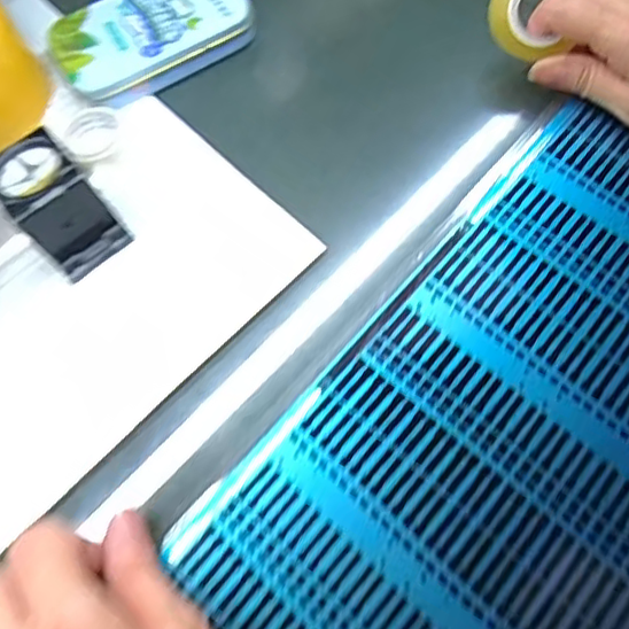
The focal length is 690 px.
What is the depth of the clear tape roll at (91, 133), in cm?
37.5
